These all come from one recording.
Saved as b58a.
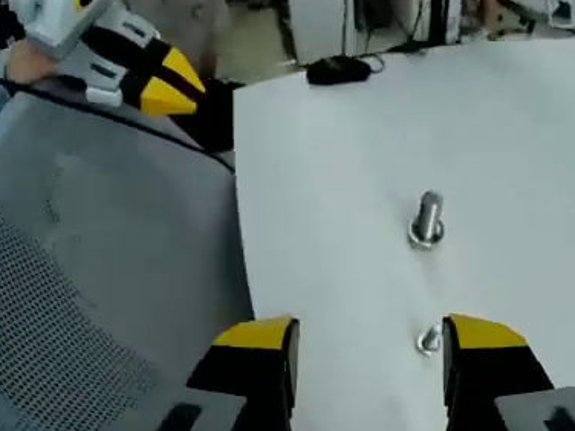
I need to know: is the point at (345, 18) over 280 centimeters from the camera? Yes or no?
No
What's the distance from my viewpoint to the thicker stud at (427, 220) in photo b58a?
27.7 centimeters
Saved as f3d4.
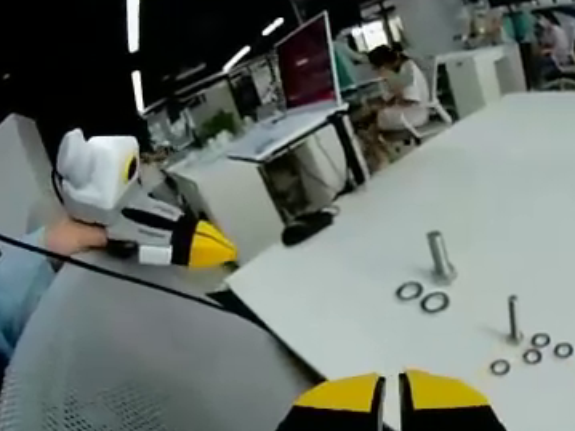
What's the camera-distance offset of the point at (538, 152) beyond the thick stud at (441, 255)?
18.5 centimeters
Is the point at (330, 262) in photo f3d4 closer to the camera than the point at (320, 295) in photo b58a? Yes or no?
No
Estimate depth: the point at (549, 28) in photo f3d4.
292.6 centimeters
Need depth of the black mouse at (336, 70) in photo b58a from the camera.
50.9 centimeters
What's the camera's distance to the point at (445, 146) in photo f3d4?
80.0 centimeters
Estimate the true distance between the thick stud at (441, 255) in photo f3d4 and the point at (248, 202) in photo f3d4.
226.8 centimeters
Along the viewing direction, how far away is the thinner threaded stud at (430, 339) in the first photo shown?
24.5 centimeters
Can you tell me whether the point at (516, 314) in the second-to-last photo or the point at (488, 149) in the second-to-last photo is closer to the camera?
The point at (516, 314) in the second-to-last photo
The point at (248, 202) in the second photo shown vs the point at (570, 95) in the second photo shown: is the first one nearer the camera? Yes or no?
No
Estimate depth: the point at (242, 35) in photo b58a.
278.6 centimeters
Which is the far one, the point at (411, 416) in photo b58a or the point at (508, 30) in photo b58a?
The point at (508, 30) in photo b58a
